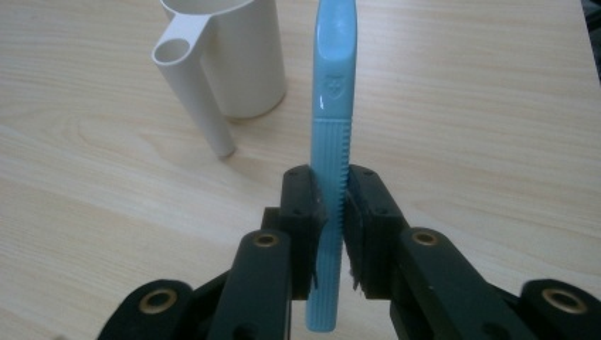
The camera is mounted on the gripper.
**Question:** For this image, determine the depth of point (304,322). [mm]
**Answer:** Depth: 182 mm.

**Question:** So how far away from us is point (33,140) in this picture? [mm]
**Answer:** 272 mm.

**Question:** Which object has the greater depth, point (282,118) or point (95,255)?
**Answer:** Farther: point (282,118)

**Question:** Which has the larger distance to the camera, point (260,46) or point (258,153)?
**Answer:** Point (258,153) sits farther back.

